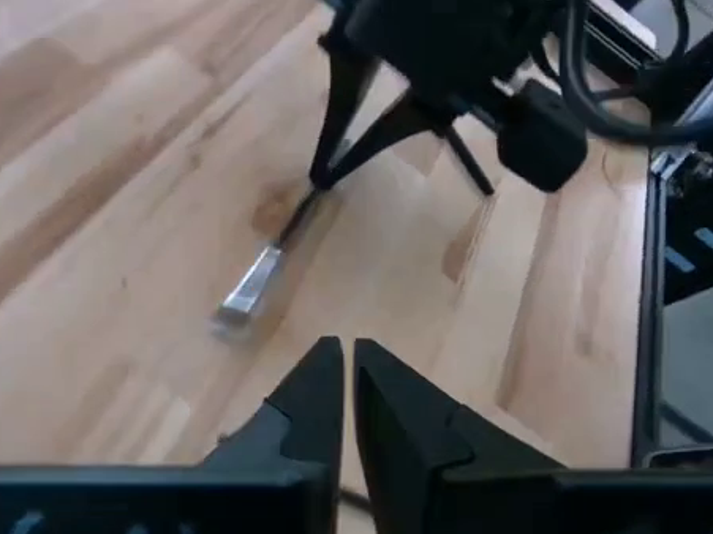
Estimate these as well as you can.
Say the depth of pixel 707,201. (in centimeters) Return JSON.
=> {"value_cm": 60.0}
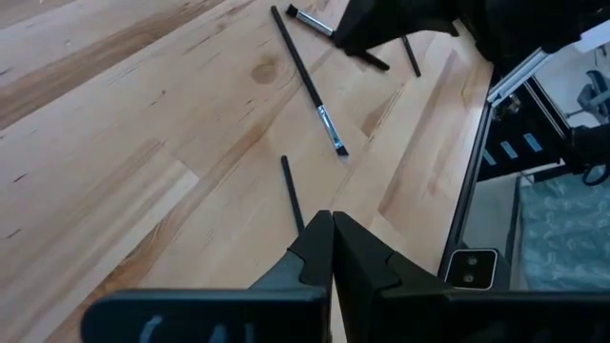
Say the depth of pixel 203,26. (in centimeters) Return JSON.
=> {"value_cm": 23.7}
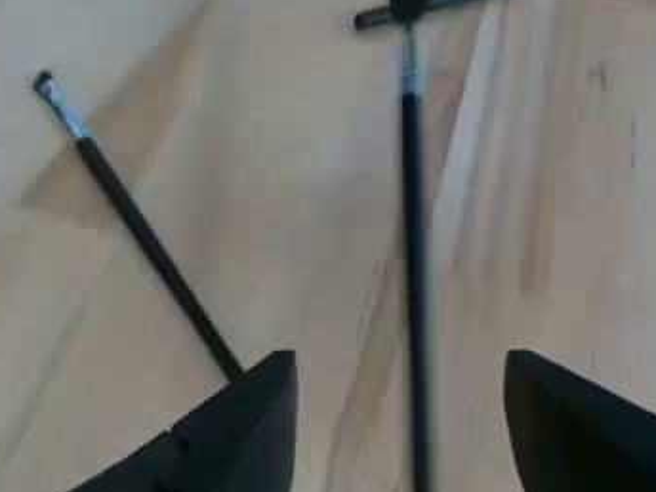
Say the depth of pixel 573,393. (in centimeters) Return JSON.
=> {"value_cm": 8.5}
